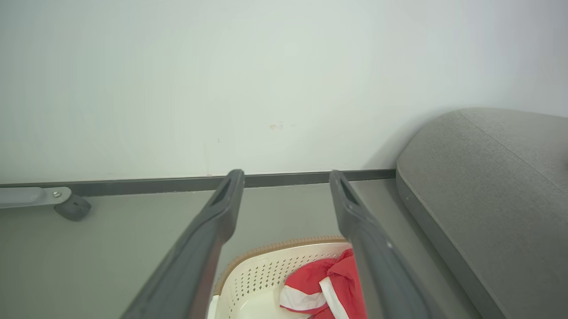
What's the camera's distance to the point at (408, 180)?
23.0 in
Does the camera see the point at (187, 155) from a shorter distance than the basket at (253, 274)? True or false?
False
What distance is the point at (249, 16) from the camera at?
13.1 in
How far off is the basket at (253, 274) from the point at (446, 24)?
24.0 in
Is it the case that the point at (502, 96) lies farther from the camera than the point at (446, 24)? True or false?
True
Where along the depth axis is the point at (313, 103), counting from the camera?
18.6 in
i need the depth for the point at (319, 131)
21.0 in
